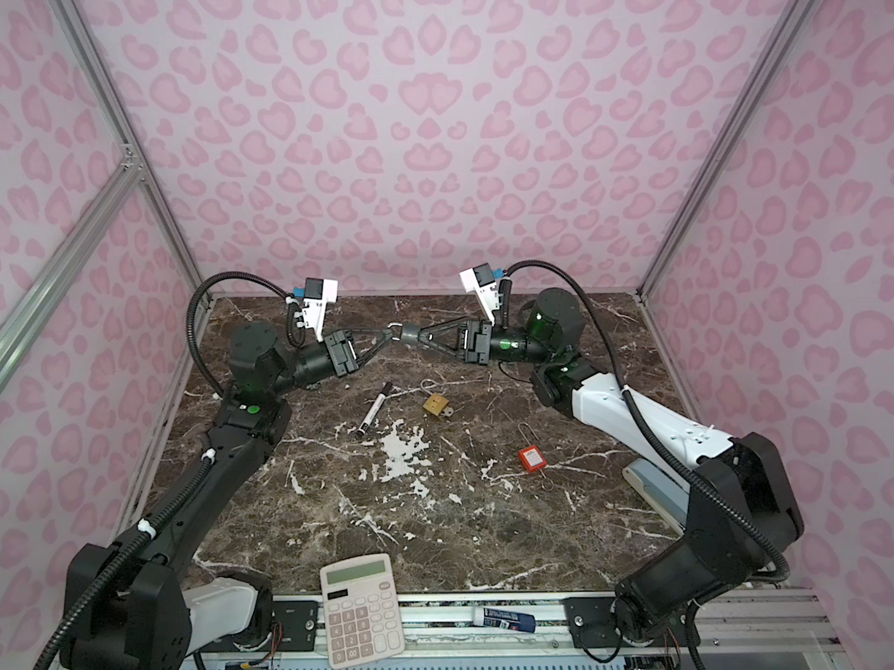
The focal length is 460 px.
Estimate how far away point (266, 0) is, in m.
0.776
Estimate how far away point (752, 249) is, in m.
0.916
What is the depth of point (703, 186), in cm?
100.0
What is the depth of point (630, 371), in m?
1.067
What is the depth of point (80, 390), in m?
0.817
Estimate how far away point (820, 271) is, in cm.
76.7
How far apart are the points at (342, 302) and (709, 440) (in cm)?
88.9
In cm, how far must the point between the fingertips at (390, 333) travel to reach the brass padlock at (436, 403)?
35.9
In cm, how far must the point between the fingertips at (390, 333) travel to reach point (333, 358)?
10.7
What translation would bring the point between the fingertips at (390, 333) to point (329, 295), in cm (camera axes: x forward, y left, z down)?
-3.2, 8.7, -5.5
